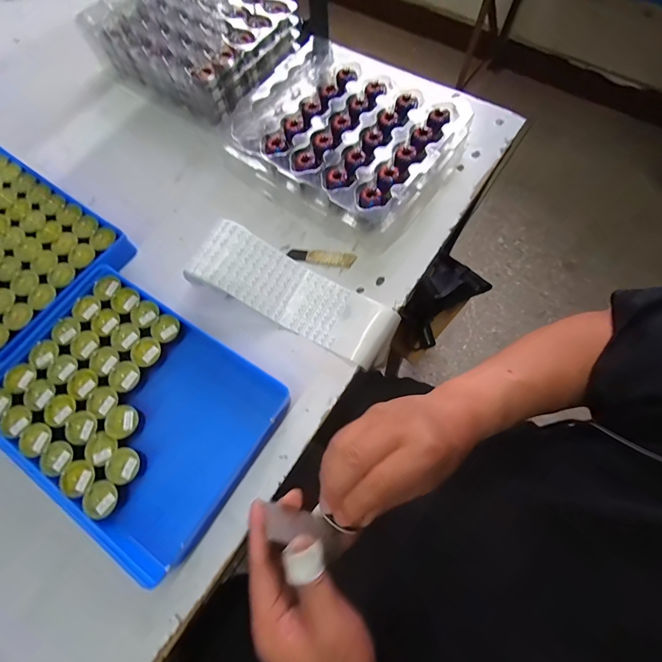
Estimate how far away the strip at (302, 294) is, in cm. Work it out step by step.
Endpoints: (199, 247), (389, 343)
Actual size ≈ 27.7 cm
Size in pixels = √((389 - 199)² + (343 - 247)²) = 213 px
Focal length ≈ 330 px
Distance from the camera = focal length × actual size / size in pixels = 330 × 27.7 / 213 = 42.9 cm
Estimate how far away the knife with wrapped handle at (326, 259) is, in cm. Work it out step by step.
Endpoints: (286, 254), (355, 261)
Actual size ≈ 9.8 cm
Size in pixels = √((355 - 286)² + (261 - 254)²) = 69 px
Distance from the camera = focal length × actual size / size in pixels = 330 × 9.8 / 69 = 46.9 cm
